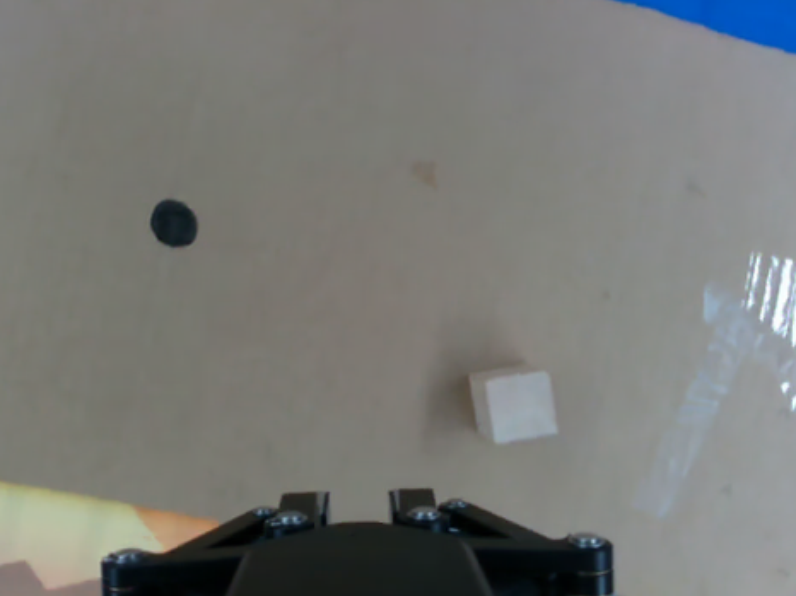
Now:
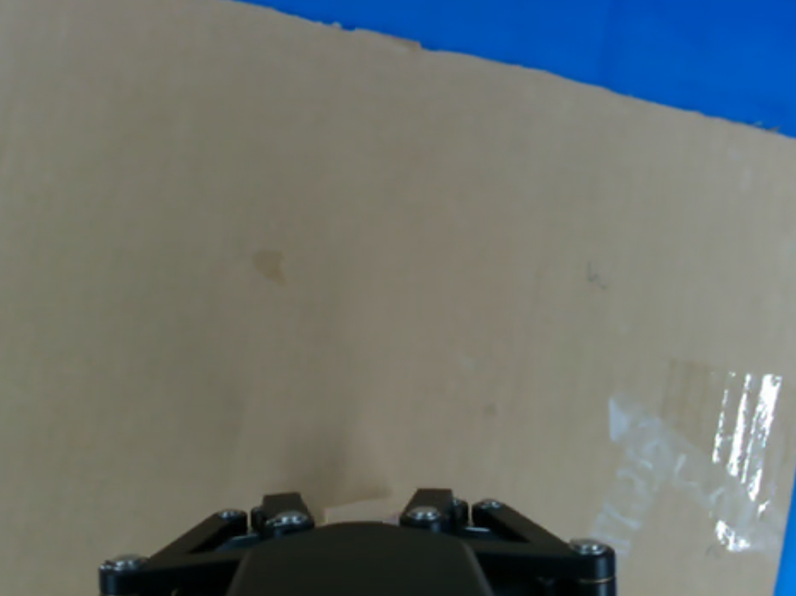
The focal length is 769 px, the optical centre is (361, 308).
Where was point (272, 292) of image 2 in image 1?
[427, 195]
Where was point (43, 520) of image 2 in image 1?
[243, 379]
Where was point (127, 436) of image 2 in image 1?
[310, 312]
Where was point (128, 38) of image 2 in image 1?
out of view
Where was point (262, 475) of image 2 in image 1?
[419, 346]
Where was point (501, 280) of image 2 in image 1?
[616, 187]
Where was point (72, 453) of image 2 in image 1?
[266, 325]
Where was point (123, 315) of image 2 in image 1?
[306, 211]
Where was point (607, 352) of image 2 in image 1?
[701, 248]
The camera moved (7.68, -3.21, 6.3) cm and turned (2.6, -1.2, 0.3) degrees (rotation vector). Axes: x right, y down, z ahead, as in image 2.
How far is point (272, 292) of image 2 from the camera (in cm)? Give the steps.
Same point in image 1: (427, 195)
Lens distortion: small
Corrected for the turn = (427, 195) rotated by (-2.6, 1.2, -0.3) degrees = (442, 230)
Parallax in x = 442 − 272 = 170 px
Pixels from centre = 442 − 361 = 81 px
Depth = (focal length × move right − pixels from centre × move ahead) ÷ parallax = (769 × 7.68 − 81 × 6.3) ÷ 170 = (5905.92 − 510.3) ÷ 170 = 5395.62 ÷ 170 = 31.7 cm
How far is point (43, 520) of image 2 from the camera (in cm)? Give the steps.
Same point in image 1: (243, 379)
Lens distortion: small
Corrected for the turn = (243, 379) rotated by (-2.6, 1.2, -0.3) degrees = (259, 415)
Parallax in x = 259 − 43 = 216 px
Pixels from centre = 259 − 361 = -102 px
Depth = (focal length × move right − pixels from centre × move ahead) ÷ parallax = (769 × 7.68 − (-102) × 6.3) ÷ 216 = (5905.92 − (-642.6)) ÷ 216 = 6548.52 ÷ 216 = 30.3 cm
